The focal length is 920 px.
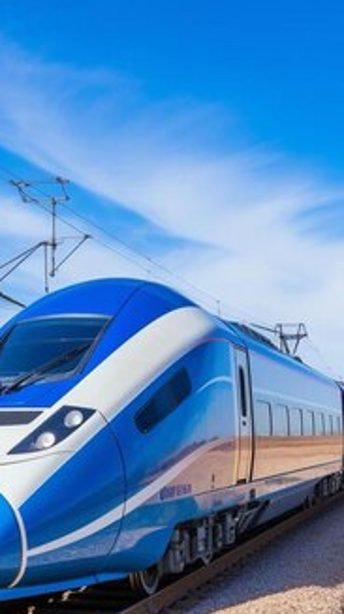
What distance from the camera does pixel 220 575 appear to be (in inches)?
466

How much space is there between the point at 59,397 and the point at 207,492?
288 centimetres

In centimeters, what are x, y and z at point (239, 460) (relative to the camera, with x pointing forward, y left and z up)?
(1163, -86, -196)

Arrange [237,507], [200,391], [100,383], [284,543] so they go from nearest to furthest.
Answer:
[100,383], [200,391], [237,507], [284,543]

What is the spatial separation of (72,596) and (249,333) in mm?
5326

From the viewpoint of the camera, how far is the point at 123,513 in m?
8.05

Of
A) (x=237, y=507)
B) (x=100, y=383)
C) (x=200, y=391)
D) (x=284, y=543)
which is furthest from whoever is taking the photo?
(x=284, y=543)

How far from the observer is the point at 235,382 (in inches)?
454

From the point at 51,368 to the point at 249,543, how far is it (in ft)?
21.5

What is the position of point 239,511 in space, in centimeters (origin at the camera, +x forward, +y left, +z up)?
(1250, -93, -281)

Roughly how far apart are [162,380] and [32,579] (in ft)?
8.23

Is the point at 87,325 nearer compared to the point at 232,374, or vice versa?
the point at 87,325

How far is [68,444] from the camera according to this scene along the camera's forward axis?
763 centimetres

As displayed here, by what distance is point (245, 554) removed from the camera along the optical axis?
44.0 feet

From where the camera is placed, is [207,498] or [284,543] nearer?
[207,498]

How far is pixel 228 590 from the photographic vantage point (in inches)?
420

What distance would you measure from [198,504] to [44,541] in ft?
9.95

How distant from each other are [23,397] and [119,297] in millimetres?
1852

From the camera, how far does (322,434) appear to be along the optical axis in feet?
65.2

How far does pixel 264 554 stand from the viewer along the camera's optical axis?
13978 mm

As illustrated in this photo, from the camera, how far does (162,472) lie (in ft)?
28.8

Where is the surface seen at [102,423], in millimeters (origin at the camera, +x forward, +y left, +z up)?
(7989, 607, -1022)

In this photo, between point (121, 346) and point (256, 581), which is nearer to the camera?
point (121, 346)
